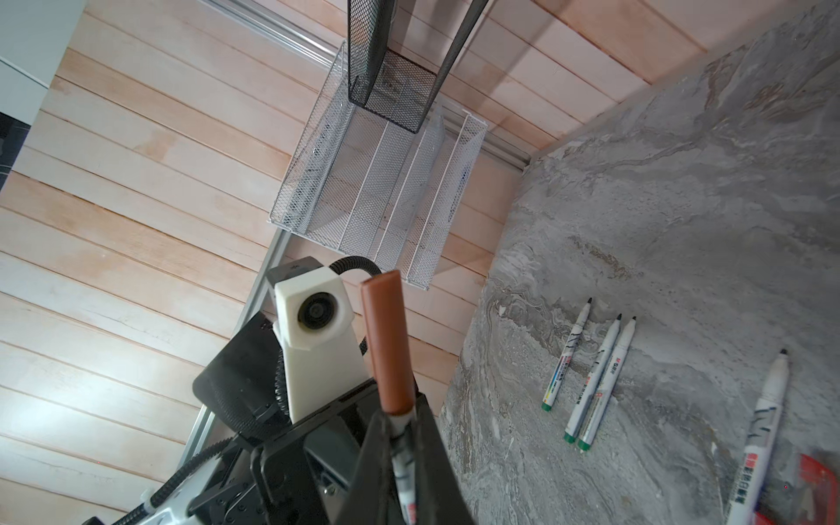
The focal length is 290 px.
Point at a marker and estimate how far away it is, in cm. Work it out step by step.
Pixel: (575, 332)
Edge pixels: (544, 410), (589, 298)
Size in pixels = sqrt((589 - 544)^2 + (410 - 298)^2) = 121 px
True size ≈ 13.8 cm
Distance from the camera = focal length * true size / size in pixels = 290 * 13.8 / 121 = 33.1 cm
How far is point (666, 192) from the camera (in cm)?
31.4
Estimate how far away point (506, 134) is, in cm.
65.6
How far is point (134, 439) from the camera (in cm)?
57.4
